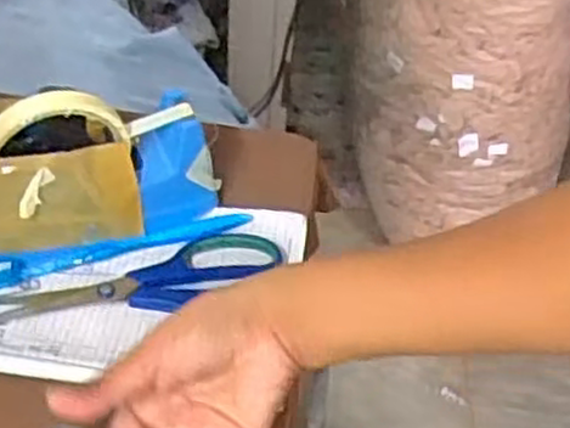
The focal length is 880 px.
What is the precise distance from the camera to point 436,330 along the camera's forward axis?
1.378 ft

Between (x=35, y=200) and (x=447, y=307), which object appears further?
(x=35, y=200)

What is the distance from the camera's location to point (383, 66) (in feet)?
4.735

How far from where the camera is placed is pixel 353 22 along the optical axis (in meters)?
1.998

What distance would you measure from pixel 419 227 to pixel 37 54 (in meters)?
0.919

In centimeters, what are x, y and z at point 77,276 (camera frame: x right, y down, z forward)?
(-13.2, 4.0, 55.4)

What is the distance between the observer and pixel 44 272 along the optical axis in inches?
21.80

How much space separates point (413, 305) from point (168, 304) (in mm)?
183

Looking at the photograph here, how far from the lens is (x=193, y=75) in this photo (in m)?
0.910

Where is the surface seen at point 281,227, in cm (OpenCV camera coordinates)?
(-0.3, 1.0, 59.5)

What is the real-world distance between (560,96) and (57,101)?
42.93 inches

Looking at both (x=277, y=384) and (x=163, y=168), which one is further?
(x=163, y=168)

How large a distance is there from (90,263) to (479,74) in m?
0.936

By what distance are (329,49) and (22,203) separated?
1574 millimetres

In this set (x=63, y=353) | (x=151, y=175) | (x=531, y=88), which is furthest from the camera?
(x=531, y=88)

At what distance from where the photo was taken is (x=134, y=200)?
0.559 metres

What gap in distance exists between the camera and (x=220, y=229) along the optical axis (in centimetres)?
58.8

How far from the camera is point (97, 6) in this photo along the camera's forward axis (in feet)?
3.038

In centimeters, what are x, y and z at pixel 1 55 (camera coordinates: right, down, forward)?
(-27.0, -15.1, 84.0)

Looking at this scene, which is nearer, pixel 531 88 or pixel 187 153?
pixel 187 153

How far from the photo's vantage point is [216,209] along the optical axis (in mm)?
593

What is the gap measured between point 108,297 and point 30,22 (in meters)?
0.447

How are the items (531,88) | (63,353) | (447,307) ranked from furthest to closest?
(531,88), (63,353), (447,307)
